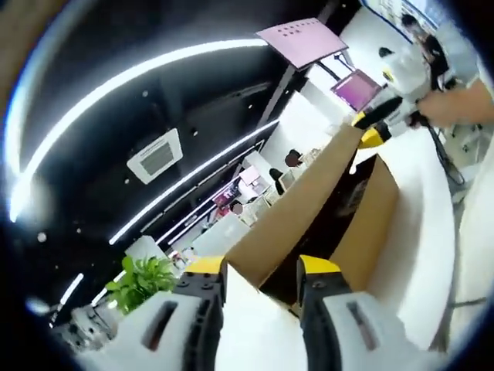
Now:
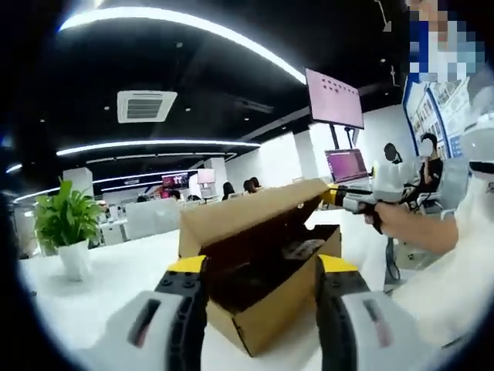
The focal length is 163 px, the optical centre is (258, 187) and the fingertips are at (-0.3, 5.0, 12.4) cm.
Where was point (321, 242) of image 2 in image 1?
[368, 180]
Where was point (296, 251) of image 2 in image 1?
[349, 203]
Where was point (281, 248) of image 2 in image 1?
[335, 209]
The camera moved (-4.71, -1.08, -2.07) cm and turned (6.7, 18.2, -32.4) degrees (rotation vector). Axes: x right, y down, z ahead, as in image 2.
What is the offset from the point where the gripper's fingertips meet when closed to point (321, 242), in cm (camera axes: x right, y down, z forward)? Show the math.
Same point in image 1: (368, 180)
Lens distortion: too large to triangulate
Depth by eye ≈ 32.1 cm
Right of the camera ≈ 13.6 cm
Down from the camera ≈ 11.9 cm
Offset = (right, down, depth) - fingertips = (13.6, 11.9, 32.1) - (-0.3, 5.0, 12.4) = (13.9, 6.9, 19.7) cm
Would closing now pinch that exact spot? no
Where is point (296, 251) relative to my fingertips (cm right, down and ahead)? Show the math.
Same point in image 1: (349, 203)
Lens distortion: too large to triangulate
Depth by eye ≈ 30.1 cm
Right of the camera ≈ 7.6 cm
Down from the camera ≈ 12.8 cm
Offset = (right, down, depth) - fingertips = (7.6, 12.8, 30.1) - (-0.3, 5.0, 12.4) = (7.9, 7.8, 17.7) cm
Would closing now pinch that exact spot? no
